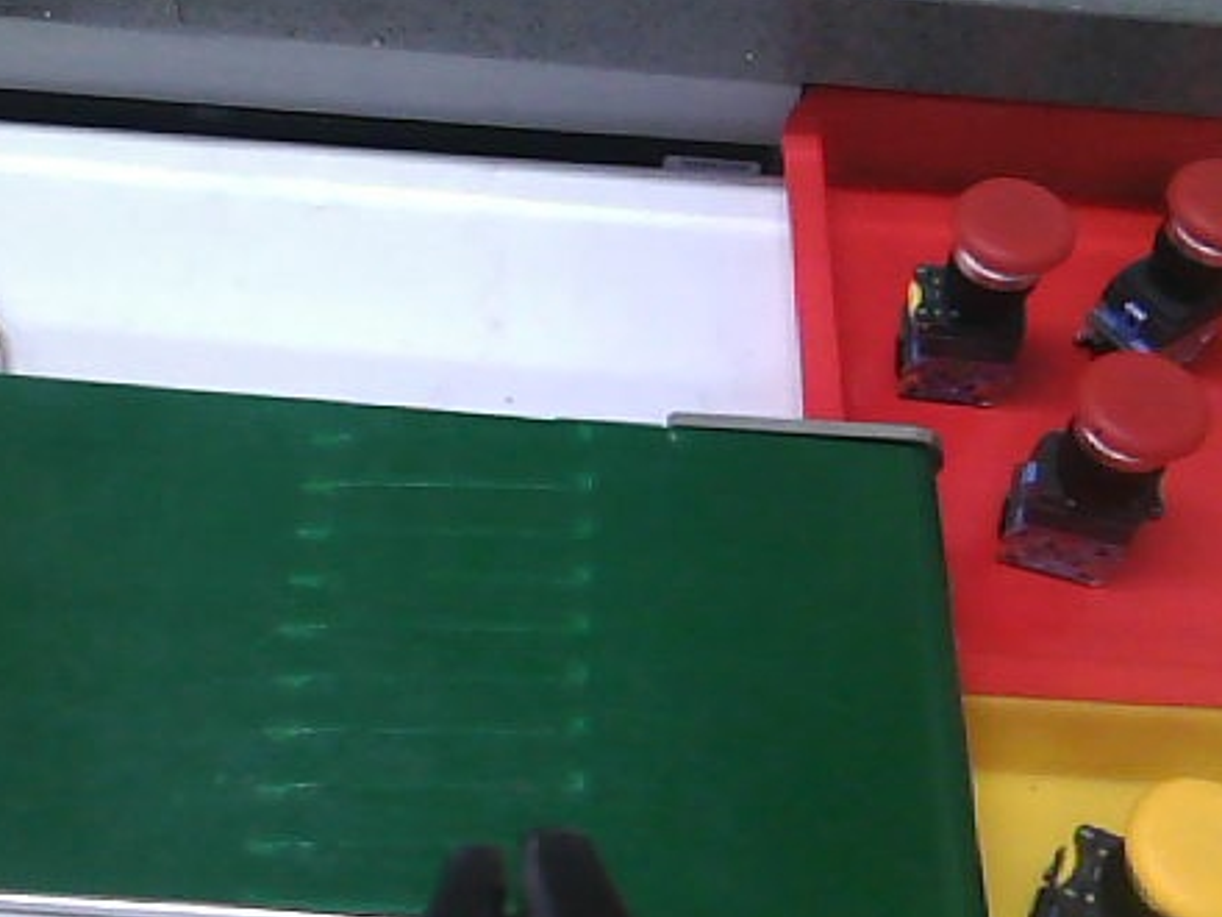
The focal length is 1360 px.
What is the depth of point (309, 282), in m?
0.500
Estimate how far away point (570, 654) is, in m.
0.354
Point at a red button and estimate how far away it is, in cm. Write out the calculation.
Position in the image: (1142, 404)
Edges: (1076, 412), (1209, 412)
Size in pixels = 1209 − 1076 = 133 px
Physical size ≈ 3.6 cm
Distance = focal length × physical size / size in pixels = 1360 × 3.6 / 133 = 36.8 cm
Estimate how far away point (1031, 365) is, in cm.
49.3
